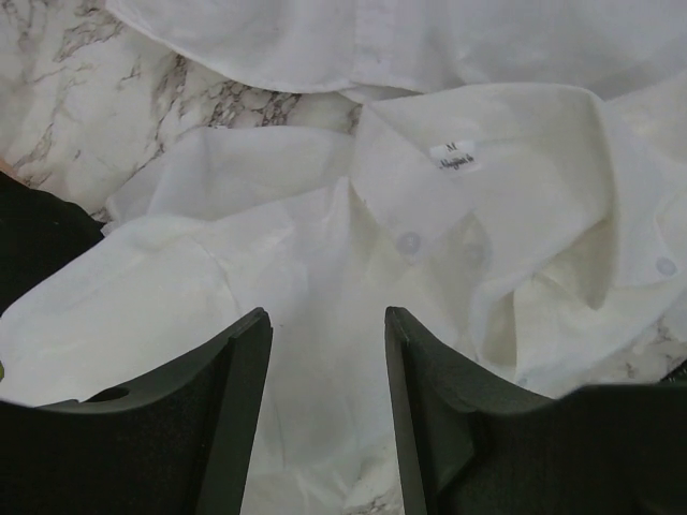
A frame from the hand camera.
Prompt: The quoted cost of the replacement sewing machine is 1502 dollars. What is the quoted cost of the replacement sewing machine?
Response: The quoted cost of the replacement sewing machine is 1502 dollars.

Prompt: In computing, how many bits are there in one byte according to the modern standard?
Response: Eight bits

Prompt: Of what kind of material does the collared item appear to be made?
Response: It appears to be made of woven fabric.

Prompt: Estimate how far from the lens the size label located at (456, 156) is.
Response: 28.5 cm from the camera.

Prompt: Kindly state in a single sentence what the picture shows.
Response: The picture shows a robotic gripper positioned above crumpled white clothing on a marble-patterned surface.

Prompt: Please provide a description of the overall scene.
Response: White garments, at least one of which has a collar with snap-like fasteners, lie loosely spread over a pale surface with dark, marble-like veining. Two dark gripper fingers extend into the view from the bottom, and another dark object is visible at the left edge.

